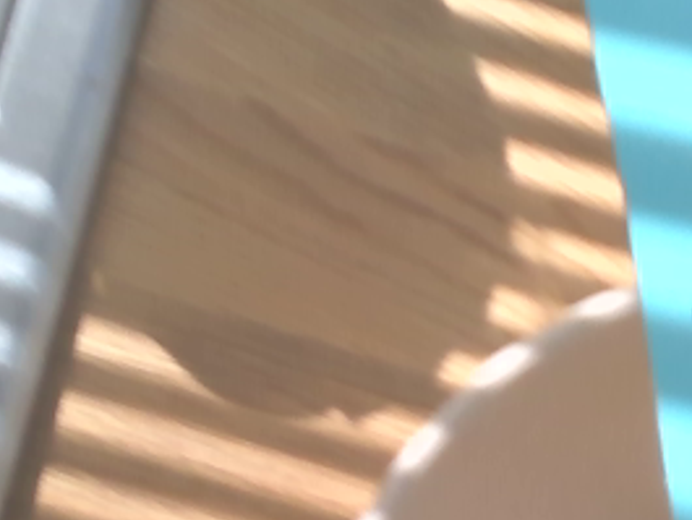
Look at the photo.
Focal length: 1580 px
Depth to the sink at pixel <27, 212>, please. Use metres.
Answer:
0.398 m
Point <285, 158> — depth (metres)?
Answer:
0.407 m
Please estimate how far point <3, 307> lies from the sink at pixel <27, 212>. Use metres.
Answer:
0.024 m
How much distance lies between point <291, 301> and point <165, 448>, point to point (metres)?
Answer:
0.048 m
Depth reading at point <291, 301> (metres)?
Answer:
0.399 m
Quick one: depth of point <165, 448> (metres)?
Answer:
0.392 m
Can you measure point <330, 372> to point <421, 113> (metres)?
Answer:
0.071 m
